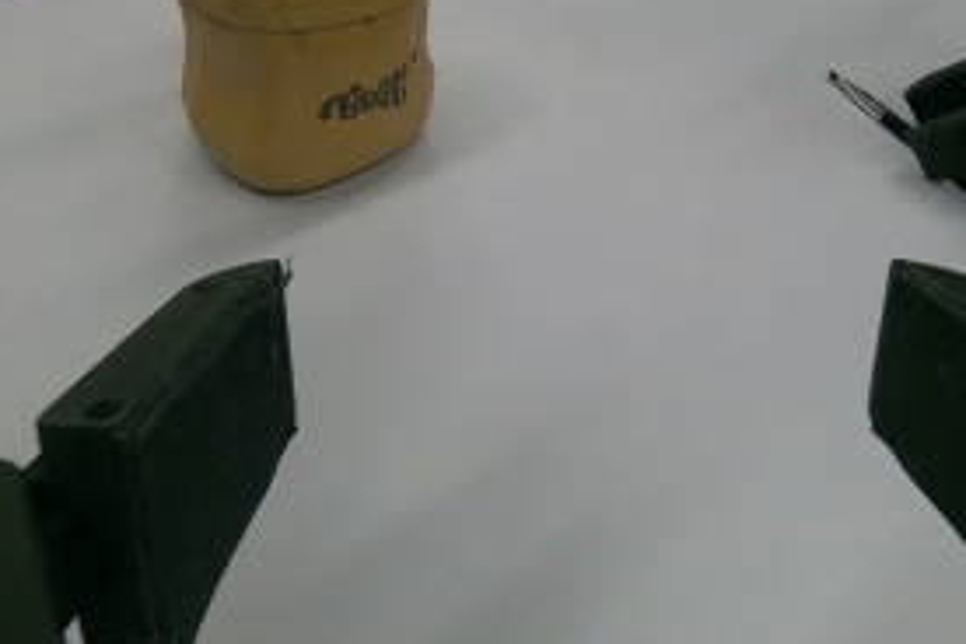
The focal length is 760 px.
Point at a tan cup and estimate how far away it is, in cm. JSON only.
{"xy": [309, 75], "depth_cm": 22.6}
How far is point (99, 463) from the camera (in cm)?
6.3
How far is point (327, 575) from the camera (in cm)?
16.7
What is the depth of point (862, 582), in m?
0.18
